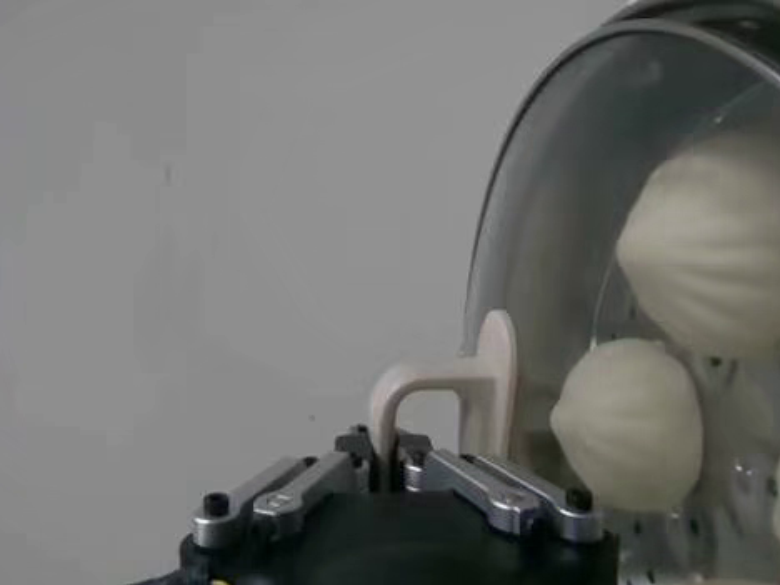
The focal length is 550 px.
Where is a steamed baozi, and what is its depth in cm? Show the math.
Position in the image: (625, 420)
Edges: (627, 340), (627, 509)
Apparent span = 509 - 340 = 169 px
Actual span: about 7.4 cm
Depth = focal length * actual span / apparent span = 550 * 7.4 / 169 = 24.1 cm
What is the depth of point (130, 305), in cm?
51.4
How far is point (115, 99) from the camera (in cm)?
49.1
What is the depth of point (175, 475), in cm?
53.3
